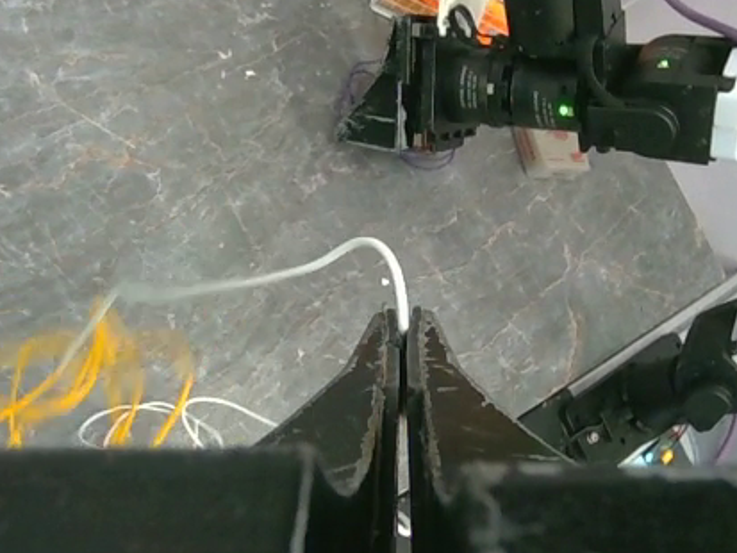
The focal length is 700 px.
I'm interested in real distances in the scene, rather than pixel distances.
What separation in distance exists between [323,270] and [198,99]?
164 millimetres

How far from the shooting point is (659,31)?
0.824 m

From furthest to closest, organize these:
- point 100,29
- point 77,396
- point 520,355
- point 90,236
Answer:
point 520,355 > point 100,29 > point 90,236 > point 77,396

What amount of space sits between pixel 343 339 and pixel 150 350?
5.58 inches

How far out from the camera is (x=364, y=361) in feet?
0.369

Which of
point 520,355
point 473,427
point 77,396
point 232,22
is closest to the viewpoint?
point 473,427

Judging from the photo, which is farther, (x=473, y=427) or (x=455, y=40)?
(x=455, y=40)

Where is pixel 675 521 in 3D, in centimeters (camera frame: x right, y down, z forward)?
(1.4, 1.1, 3.2)

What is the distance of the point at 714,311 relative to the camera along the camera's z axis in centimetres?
57.9

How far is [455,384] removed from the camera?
10.3 centimetres

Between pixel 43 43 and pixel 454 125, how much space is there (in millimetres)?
298

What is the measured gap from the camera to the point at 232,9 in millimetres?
584

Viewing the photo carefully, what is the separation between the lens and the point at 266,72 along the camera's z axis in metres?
0.581

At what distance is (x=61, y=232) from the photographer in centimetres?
46.2

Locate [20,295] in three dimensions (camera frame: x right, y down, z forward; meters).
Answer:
(-0.211, 0.011, 0.439)

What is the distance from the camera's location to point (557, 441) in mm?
609

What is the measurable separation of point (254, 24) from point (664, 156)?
0.356m

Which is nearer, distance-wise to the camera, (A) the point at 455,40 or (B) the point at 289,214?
(A) the point at 455,40

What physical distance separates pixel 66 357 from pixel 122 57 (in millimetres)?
226

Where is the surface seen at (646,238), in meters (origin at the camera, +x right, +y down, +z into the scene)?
(0.312, -0.043, 0.764)

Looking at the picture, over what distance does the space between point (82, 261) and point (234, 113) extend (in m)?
0.169

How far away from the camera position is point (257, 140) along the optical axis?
55.7 centimetres

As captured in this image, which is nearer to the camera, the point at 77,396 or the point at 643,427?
the point at 77,396
